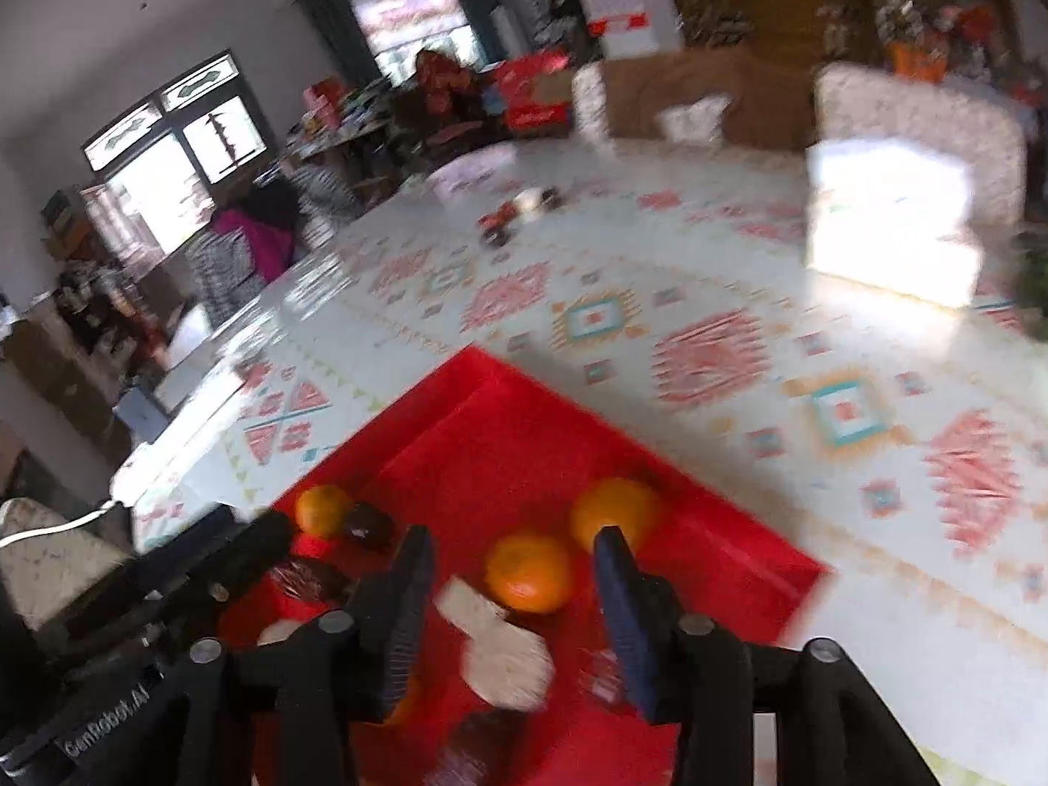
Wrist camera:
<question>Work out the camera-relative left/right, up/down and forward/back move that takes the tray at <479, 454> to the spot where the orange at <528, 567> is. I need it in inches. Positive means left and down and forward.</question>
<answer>-1.0, 1.5, -3.4</answer>
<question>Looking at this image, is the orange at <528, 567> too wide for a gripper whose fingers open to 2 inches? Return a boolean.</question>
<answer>False</answer>
